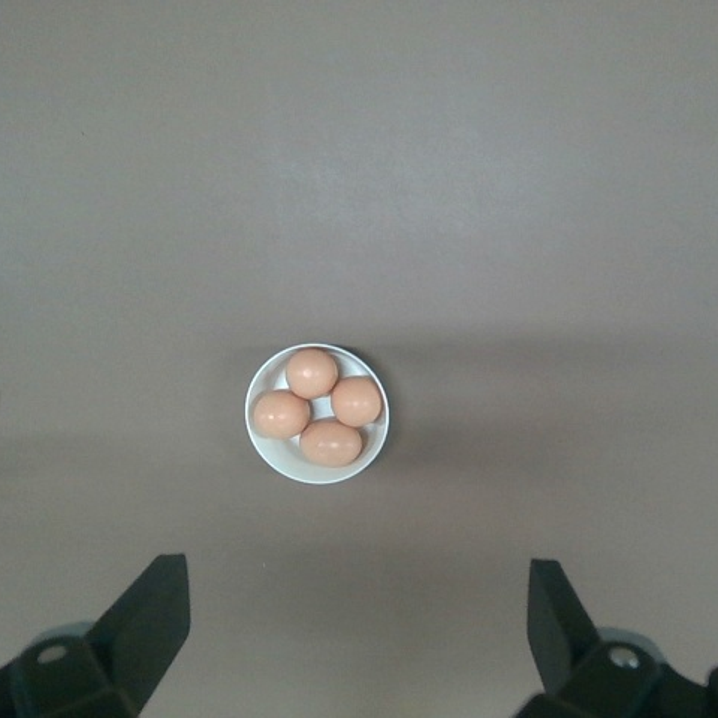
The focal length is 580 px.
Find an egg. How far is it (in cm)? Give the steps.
Location: (331, 442)
Opposite edges: (299, 442), (361, 442)
Size in the image = 361 - 299 = 62 px
Physical size ≈ 5.2 cm
Distance = focal length × physical size / size in the image = 580 × 5.2 / 62 = 48.6 cm
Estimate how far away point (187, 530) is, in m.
0.547
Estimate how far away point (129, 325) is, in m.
0.518
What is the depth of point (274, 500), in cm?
53.8
